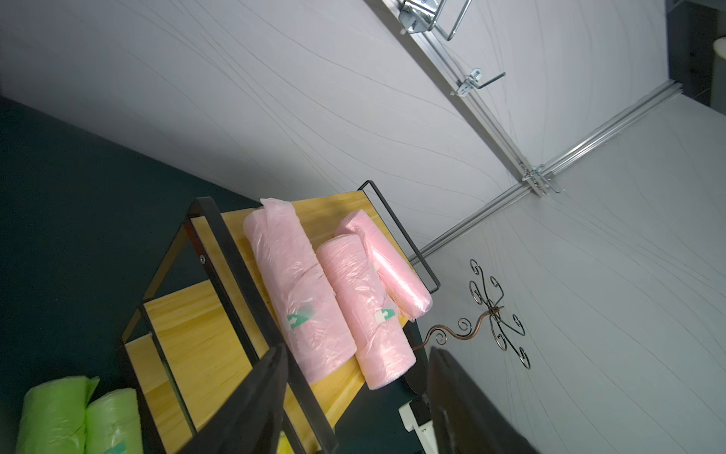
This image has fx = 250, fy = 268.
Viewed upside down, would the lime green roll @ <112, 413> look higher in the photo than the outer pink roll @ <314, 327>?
yes

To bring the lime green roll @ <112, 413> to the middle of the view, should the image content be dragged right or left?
right

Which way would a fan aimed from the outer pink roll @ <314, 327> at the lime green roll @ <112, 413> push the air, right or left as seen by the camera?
left

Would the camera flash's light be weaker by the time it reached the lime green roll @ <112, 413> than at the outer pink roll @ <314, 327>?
yes

